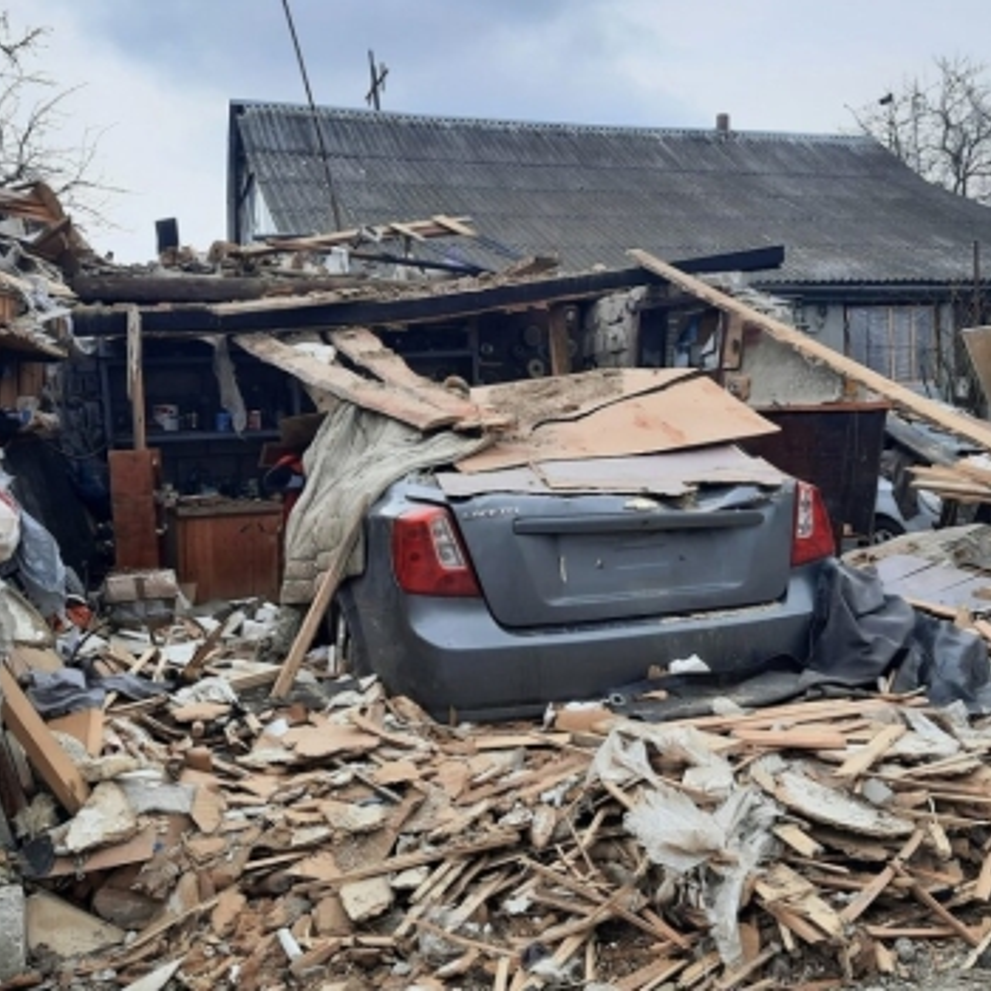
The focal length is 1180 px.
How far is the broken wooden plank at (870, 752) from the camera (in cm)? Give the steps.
Opposite edges: (838, 778), (904, 725)
Actual size ~ 26.7 cm
Size in pixels = sqrt((904 - 838)**2 + (778 - 725)**2) = 85 px
Distance from the camera = focal length * actual size / size in pixels = 1180 * 26.7 / 85 = 370.7 cm
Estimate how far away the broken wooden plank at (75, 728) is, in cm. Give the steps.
Opposite edges: (47, 725), (103, 725)
Actual size ~ 20.1 cm
Size in pixels = 103 - 47 = 56 px
Distance from the camera = focal length * actual size / size in pixels = 1180 * 20.1 / 56 = 423.5 cm
